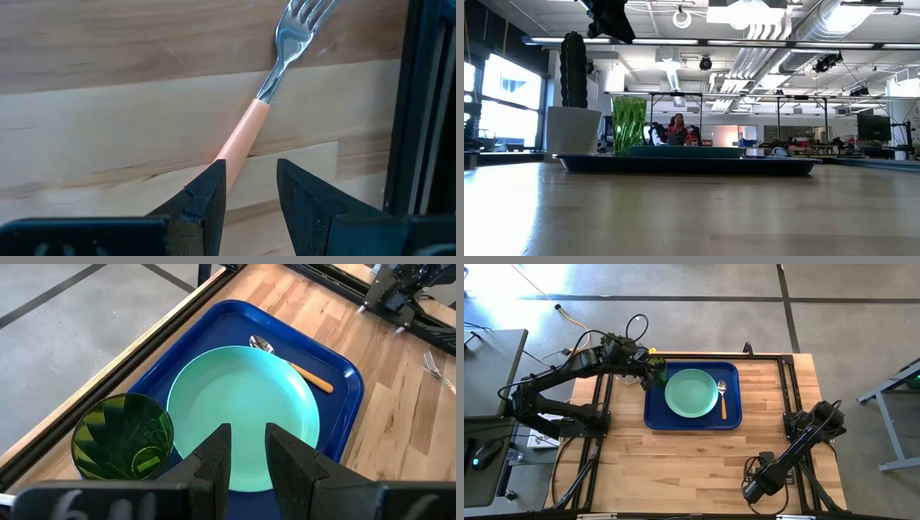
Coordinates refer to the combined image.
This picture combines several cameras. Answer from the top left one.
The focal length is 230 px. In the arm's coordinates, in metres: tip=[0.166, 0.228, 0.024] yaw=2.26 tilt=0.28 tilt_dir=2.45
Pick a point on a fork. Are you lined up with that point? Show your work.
Fork: pixel (241, 139)
Going straight down, the gripper lands at: (230, 139)
Gap right in the image ≈ 0.007 m
Gap up in the image ≈ -0.001 m
Image right, in the arm's axes = (cos(yaw), sin(yaw)) = (cos(2.26), sin(2.26)) = (-0.636, 0.772)
Image up, in the arm's axes = (-sin(yaw), cos(yaw)) = (-0.772, -0.636)
Move = gap right × image right + gap up × image up = 0.007 × (-0.636, 0.772) + (-0.001) × (-0.772, -0.636) = (-0.004, 0.006) m
New position = tip + move = (0.166, 0.228) + (-0.004, 0.006) = (0.162, 0.234) m
Length of the move = √((-0.004)² + 0.006²) = 0.007 m
Lined up (within 0.02 m)? 0.007 < 0.02, so yes
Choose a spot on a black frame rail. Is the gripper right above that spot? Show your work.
Black frame rail: pixel (420, 107)
Going straight down, the gripper lands at: (230, 139)
Gap right in the image ≈ 0.142 m
Gap up in the image ≈ 0.017 m
Image right, in the arm's axes = (cos(yaw), sin(yaw)) = (cos(2.26), sin(2.26)) = (-0.636, 0.772)
Image up, in the arm's axes = (-sin(yaw), cos(yaw)) = (-0.772, -0.636)
Move = gap right × image right + gap up × image up = 0.142 × (-0.636, 0.772) + 0.017 × (-0.772, -0.636) = (-0.103, 0.099) m
New position = tip + move = (0.166, 0.228) + (-0.103, 0.099) = (0.063, 0.327) m
Length of the move = √((-0.103)² + 0.099²) = 0.143 m
Lined up (within 0.02 m)? 0.143 ≥ 0.02, so no
